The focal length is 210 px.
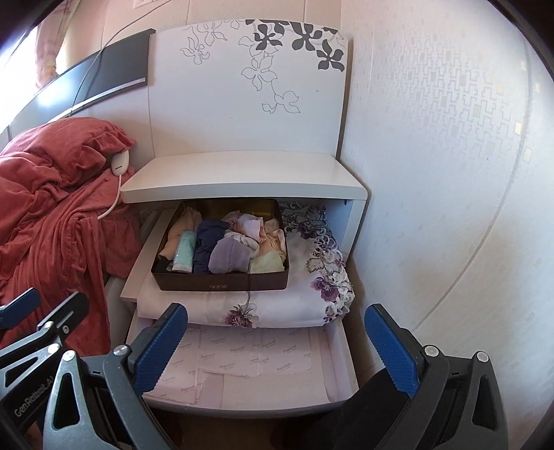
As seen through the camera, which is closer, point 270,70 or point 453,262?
point 453,262

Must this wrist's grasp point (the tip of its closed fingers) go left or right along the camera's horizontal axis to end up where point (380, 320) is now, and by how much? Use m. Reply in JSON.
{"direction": "right", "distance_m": 0.048}

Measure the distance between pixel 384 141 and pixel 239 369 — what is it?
1.692ft

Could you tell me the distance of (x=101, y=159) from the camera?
1.181 ft

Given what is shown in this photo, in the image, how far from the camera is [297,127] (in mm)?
511

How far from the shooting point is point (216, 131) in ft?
1.649

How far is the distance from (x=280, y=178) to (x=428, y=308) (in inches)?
13.09

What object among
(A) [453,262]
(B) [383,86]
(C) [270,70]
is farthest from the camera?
(C) [270,70]

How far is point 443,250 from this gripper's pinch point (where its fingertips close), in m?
0.231

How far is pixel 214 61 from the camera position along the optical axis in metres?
0.392

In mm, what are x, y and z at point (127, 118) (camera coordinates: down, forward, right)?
(-336, 439, -421)

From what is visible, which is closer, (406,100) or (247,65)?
(406,100)

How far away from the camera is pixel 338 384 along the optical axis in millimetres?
334

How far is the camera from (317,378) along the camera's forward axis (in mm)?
350

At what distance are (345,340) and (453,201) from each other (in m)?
0.325

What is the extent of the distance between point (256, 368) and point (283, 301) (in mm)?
149

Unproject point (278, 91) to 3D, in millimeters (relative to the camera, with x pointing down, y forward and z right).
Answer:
(-365, 453, 12)

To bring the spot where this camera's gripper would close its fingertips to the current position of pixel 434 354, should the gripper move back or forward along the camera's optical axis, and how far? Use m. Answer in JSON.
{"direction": "back", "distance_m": 0.075}

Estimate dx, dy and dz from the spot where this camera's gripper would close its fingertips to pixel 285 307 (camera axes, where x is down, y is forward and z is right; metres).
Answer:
(0.092, 0.245, 0.018)

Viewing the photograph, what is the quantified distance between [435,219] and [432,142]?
10.7cm

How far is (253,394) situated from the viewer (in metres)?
0.319

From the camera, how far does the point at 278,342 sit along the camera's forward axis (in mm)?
413

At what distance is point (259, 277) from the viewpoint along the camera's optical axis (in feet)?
1.230

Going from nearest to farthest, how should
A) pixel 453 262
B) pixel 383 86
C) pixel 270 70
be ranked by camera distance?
pixel 453 262 → pixel 383 86 → pixel 270 70

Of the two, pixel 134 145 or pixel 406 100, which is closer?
pixel 406 100

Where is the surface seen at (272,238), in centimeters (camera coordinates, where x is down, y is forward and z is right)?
(0.4, 44.2, -0.3)

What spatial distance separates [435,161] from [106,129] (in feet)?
2.346
